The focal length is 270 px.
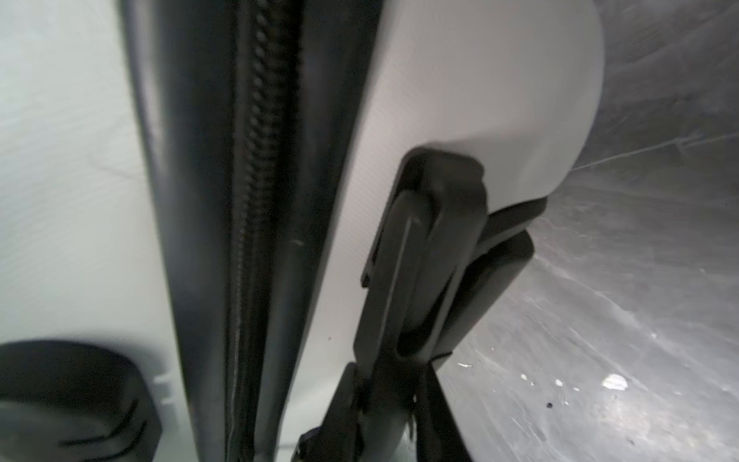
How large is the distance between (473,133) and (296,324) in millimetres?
70

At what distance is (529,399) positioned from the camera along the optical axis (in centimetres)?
21.5

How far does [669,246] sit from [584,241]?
0.04m

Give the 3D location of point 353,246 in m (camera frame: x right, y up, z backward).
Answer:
(-0.004, -0.004, -0.076)

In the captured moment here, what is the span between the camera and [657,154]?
5.66 inches

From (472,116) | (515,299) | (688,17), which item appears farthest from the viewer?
(515,299)

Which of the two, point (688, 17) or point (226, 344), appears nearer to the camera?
point (226, 344)

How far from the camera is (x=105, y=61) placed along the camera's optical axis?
0.05 metres

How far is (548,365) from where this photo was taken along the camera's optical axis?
20.1cm

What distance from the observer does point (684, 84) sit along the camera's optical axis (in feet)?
0.44

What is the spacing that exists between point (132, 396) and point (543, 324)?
236 millimetres

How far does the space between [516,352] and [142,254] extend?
25.2cm

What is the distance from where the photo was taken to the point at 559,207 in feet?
0.62

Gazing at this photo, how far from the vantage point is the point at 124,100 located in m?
0.05

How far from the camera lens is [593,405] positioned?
0.18 m

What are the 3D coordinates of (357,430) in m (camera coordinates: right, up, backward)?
(-0.003, -0.049, -0.073)

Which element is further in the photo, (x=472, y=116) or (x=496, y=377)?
(x=496, y=377)

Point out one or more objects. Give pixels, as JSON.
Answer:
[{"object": "black zipper", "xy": [260, 156]}, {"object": "black handle", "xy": [422, 248]}]
